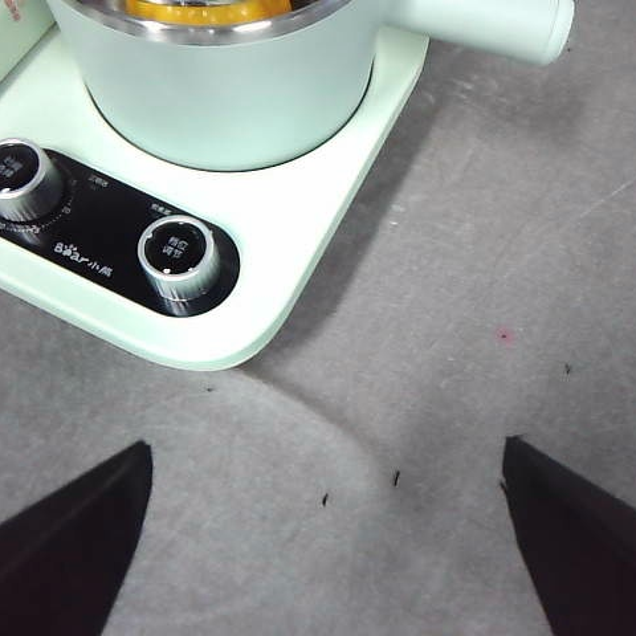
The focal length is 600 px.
1. how much to move the arm left or right and up or down so it lines up with the pot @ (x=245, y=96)
Left 3.4 centimetres, up 6.7 centimetres
2. How far is the pot from me, looking through this camera?
Approximately 25.0 centimetres
